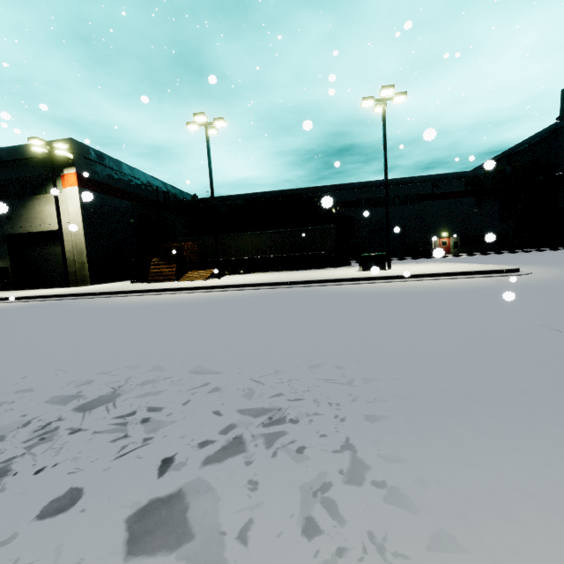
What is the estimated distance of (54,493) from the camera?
69.2 inches

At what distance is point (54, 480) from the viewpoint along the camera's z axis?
6.09ft

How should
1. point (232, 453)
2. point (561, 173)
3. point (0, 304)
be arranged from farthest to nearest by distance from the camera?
point (561, 173) → point (0, 304) → point (232, 453)

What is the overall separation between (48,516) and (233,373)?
2.00 m

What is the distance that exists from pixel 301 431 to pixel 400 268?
1675cm

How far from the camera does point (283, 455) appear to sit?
77.2 inches

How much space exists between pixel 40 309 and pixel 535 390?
574 inches

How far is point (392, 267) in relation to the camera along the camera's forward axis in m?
18.7

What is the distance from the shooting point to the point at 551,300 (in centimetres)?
648

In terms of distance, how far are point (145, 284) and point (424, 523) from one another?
1992 cm

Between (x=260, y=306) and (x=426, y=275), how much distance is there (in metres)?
8.21

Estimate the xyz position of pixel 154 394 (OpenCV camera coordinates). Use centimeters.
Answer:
(-136, 120, 302)

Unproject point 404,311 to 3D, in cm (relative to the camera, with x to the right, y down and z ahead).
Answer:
(274, 66, 629)

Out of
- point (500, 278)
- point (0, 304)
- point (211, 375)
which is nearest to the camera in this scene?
point (211, 375)

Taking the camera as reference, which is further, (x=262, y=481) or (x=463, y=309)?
(x=463, y=309)

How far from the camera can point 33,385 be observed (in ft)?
11.4

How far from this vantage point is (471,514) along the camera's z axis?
4.76 feet

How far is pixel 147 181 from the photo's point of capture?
29703 millimetres

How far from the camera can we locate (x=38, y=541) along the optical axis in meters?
1.46

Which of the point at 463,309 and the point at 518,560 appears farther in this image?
the point at 463,309

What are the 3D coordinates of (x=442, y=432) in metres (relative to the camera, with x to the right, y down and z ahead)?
(1.19, 1.11, 2.08)

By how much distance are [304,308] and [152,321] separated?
3889 millimetres

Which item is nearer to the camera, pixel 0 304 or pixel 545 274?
pixel 545 274
